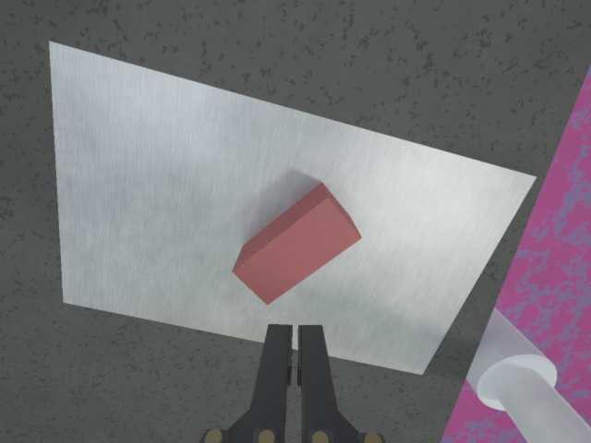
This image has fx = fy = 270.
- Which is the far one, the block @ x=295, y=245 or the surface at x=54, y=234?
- The surface at x=54, y=234.
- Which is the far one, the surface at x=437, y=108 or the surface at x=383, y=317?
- The surface at x=383, y=317.
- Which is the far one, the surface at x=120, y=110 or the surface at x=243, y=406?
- The surface at x=243, y=406.
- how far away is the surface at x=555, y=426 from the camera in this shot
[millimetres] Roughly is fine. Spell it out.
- Two hundred fifty-one millimetres.
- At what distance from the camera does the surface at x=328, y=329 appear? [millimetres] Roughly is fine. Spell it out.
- Three hundred fourteen millimetres.
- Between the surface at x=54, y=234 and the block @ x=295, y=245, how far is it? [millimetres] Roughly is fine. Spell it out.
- Two hundred forty-seven millimetres.
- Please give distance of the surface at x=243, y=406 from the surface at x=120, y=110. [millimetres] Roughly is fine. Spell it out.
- Three hundred seventy-one millimetres.
